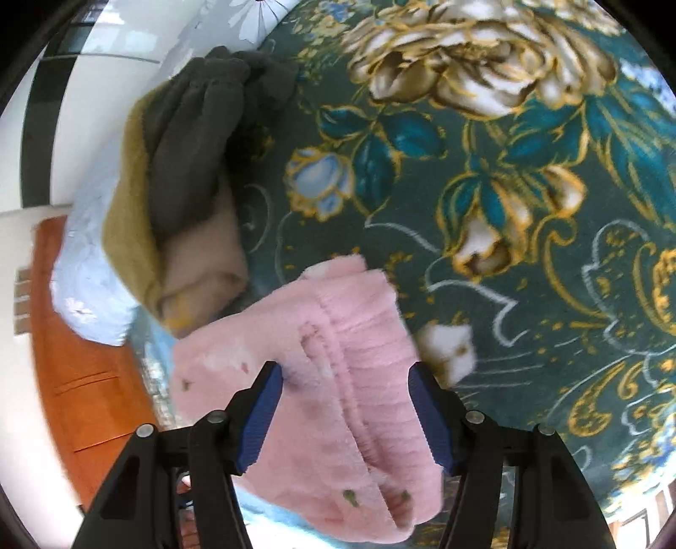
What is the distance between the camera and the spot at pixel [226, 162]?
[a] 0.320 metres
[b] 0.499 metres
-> [a]
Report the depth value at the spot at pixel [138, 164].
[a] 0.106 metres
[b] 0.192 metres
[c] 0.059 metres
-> [b]
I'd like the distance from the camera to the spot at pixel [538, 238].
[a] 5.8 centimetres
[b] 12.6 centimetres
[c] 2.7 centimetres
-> [b]
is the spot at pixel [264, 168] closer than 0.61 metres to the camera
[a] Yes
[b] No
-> [a]
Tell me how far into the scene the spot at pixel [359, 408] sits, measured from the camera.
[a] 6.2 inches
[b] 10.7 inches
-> [a]
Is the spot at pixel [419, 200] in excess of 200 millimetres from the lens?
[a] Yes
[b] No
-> [b]
